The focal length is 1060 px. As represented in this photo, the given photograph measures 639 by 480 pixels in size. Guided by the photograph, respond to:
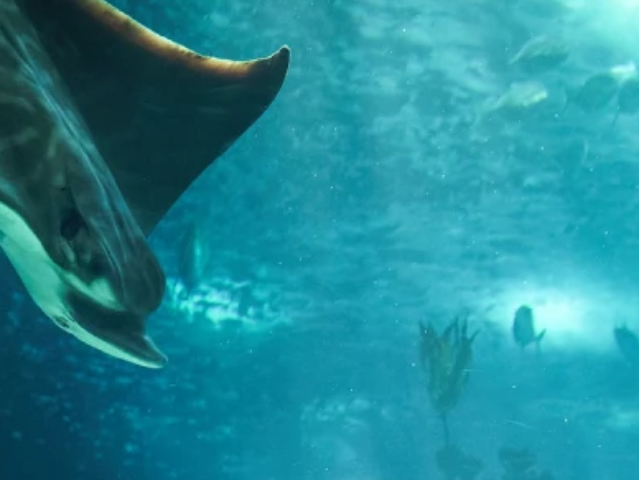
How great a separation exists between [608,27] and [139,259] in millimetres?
8592

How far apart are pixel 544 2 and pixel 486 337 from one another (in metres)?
8.05

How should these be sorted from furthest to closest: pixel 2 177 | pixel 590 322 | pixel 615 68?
1. pixel 590 322
2. pixel 615 68
3. pixel 2 177

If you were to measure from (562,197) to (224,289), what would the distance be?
4963 mm

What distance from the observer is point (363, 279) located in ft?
52.4

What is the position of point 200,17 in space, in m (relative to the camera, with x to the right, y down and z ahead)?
(-1.02, -2.03, 10.45)

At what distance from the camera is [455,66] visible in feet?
38.1

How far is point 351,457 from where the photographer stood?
68.8ft

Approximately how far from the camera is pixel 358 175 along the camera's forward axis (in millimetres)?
13438

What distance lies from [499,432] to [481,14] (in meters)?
11.6

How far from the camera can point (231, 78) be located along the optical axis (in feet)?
15.5

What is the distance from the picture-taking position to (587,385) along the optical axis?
19199 millimetres

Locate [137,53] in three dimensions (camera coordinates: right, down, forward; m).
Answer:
(-0.72, -0.77, 4.77)

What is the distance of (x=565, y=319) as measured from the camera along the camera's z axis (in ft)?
56.3

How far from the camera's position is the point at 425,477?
2144 cm

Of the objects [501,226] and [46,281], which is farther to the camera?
[501,226]

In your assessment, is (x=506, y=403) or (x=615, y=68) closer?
(x=615, y=68)

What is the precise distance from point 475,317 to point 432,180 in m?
3.89

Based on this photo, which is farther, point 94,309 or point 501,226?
point 501,226

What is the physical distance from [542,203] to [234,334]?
546cm

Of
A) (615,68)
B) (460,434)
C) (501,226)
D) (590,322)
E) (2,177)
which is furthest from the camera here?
(460,434)

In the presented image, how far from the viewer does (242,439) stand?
19873 mm

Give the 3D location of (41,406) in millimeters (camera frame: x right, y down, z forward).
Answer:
(-3862, 2427, 16216)
